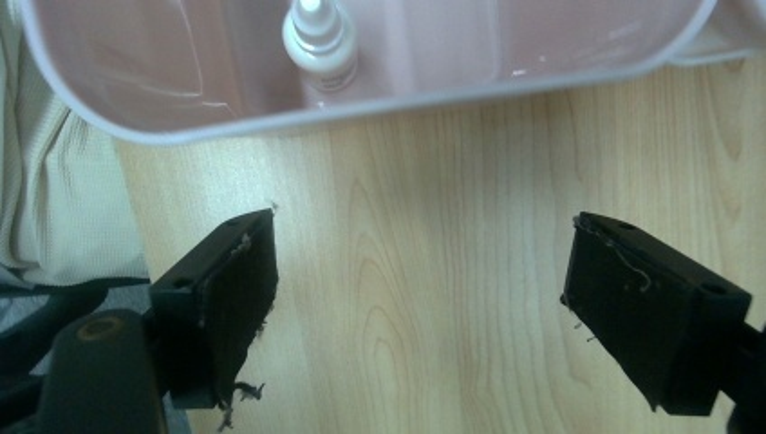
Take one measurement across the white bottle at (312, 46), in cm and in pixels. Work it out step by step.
Real size ≈ 2.8 cm
Opposite edges: (286, 46), (356, 46)
Apparent size = 356 − 286 = 70 px
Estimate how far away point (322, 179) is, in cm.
22.1
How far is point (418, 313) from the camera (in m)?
0.238
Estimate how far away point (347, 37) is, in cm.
15.5
